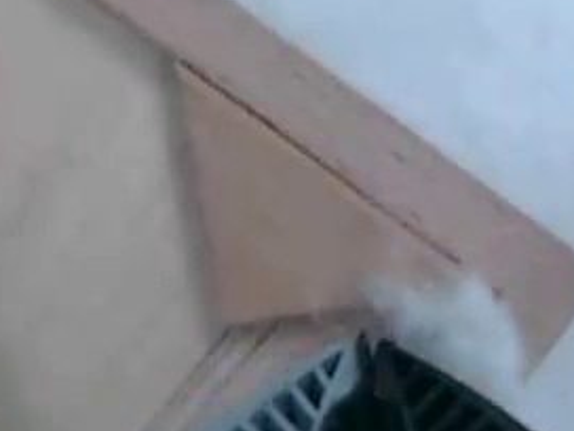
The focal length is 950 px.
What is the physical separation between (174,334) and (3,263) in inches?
0.96

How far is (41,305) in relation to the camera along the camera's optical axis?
0.135 m

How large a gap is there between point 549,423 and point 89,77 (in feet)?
0.258

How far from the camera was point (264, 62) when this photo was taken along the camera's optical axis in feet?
0.419

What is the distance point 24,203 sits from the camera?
0.438 feet

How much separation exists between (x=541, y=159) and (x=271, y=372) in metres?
0.047

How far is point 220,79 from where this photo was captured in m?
0.129

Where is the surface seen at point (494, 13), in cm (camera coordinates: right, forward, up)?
(2.8, 12.6, 2.7)

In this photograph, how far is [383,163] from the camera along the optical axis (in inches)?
5.02

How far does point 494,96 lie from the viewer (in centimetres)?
12.7

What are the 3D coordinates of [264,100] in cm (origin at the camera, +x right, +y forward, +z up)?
(-0.3, 12.8, 1.5)

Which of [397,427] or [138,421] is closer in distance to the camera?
[397,427]

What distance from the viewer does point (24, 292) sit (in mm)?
135

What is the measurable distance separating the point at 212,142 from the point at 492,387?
51mm

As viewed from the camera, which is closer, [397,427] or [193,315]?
[397,427]

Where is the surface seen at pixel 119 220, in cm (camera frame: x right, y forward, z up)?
(-2.2, 13.3, -0.1)

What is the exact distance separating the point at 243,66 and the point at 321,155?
16mm

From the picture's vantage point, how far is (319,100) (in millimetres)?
128

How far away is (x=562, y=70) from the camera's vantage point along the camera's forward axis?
126 millimetres
